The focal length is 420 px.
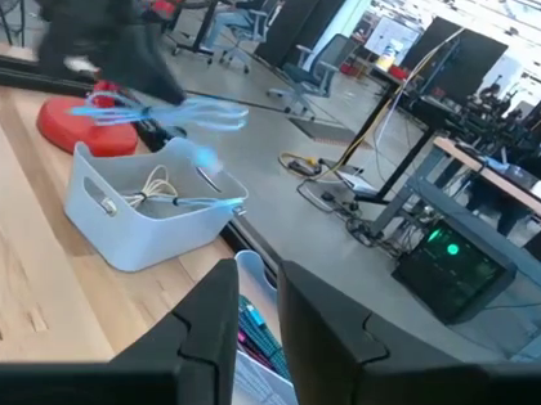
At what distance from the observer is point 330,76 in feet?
18.627

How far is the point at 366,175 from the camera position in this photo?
4.164 metres

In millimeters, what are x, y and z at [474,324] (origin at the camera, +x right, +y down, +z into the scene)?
(1344, 815, 2981)

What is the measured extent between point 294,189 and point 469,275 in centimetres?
138.3

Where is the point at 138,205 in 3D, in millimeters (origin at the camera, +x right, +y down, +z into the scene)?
(-166, 3, 512)

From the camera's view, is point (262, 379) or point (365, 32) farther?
point (365, 32)

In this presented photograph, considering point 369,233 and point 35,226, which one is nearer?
point 35,226

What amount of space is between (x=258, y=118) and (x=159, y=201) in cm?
414.6

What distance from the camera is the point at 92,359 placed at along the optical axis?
12.91 inches

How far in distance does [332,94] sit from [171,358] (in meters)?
5.950

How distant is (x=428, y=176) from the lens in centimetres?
316.6

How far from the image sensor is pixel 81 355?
326 millimetres

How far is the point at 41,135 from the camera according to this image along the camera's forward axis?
55.5 cm

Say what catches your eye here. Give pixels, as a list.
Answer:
- cable (191, 113)
- bin (143, 216)

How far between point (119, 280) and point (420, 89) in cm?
332.2

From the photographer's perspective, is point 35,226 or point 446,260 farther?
point 446,260

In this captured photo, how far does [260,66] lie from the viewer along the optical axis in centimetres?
619.6

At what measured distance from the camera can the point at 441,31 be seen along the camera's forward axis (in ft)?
11.305
